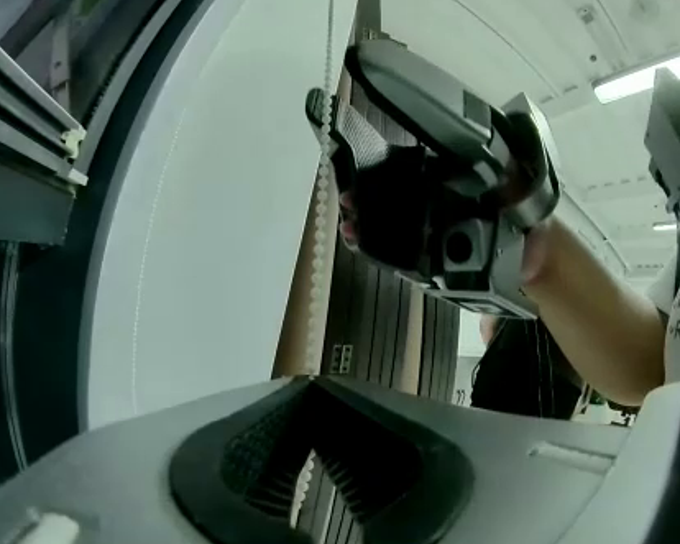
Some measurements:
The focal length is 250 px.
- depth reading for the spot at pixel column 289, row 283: 32.2 cm
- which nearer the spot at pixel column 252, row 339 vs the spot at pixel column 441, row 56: The spot at pixel column 252, row 339
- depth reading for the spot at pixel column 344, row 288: 42.3 cm
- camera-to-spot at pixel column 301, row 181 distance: 32.1 cm
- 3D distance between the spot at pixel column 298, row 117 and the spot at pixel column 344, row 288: 28.0 cm
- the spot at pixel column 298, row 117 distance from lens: 31.4 cm
